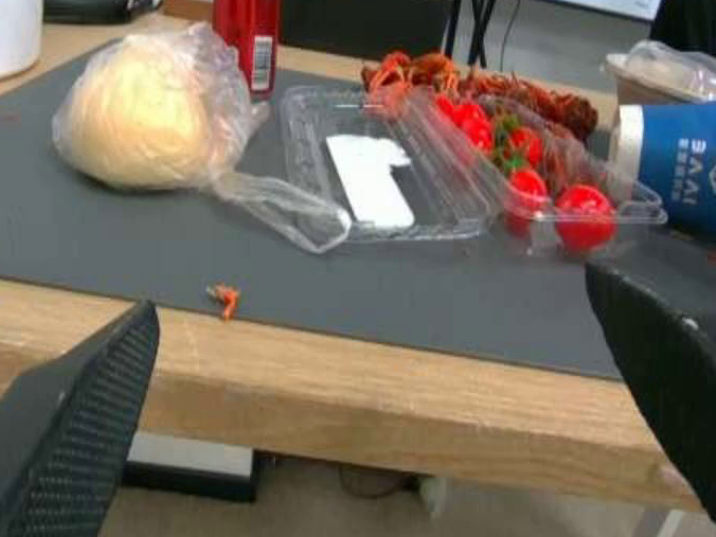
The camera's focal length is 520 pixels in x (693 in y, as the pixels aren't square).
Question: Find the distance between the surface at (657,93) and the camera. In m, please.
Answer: About 0.428 m.

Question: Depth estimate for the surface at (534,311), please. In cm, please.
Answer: About 25.3 cm.

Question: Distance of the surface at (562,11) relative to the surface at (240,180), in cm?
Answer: About 276.6 cm.

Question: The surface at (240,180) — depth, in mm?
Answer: About 269 mm.

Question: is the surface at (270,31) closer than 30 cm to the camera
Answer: Nope.

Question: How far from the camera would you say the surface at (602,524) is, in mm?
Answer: About 1301 mm.

